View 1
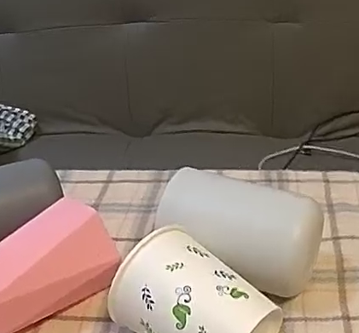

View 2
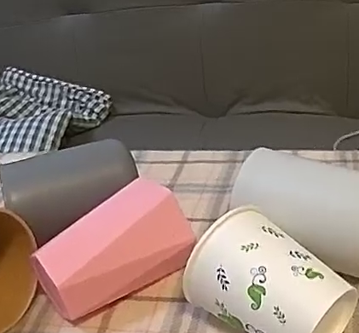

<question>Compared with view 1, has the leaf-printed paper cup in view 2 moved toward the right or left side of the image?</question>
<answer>right</answer>
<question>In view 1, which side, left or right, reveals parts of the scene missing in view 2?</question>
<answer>right</answer>
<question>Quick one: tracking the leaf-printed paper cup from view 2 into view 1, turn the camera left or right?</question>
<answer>left</answer>
